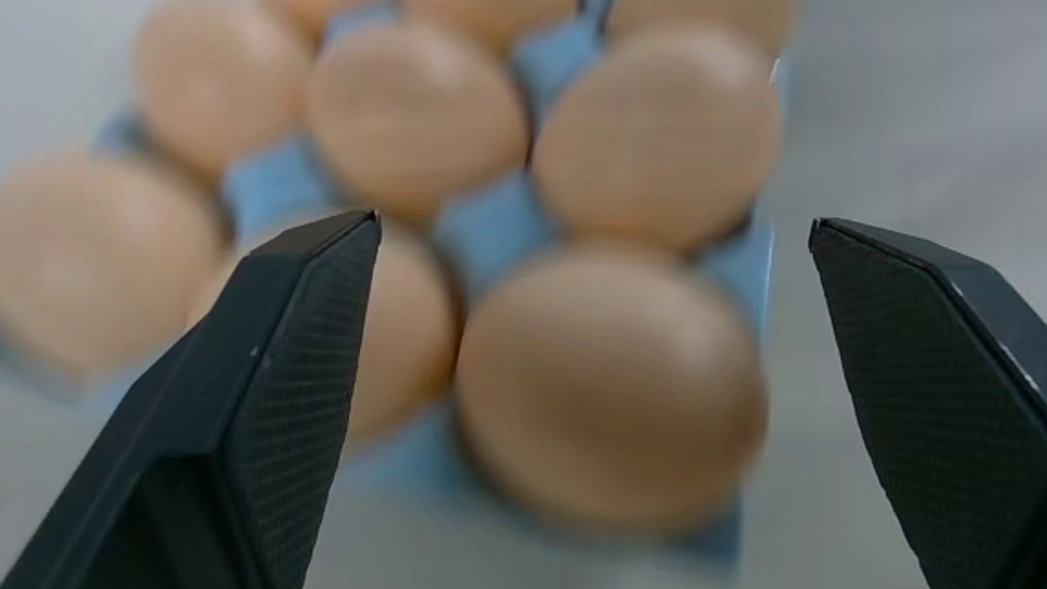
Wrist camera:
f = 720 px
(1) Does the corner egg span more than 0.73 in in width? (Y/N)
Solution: Y
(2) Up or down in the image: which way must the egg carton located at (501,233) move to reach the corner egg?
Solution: down
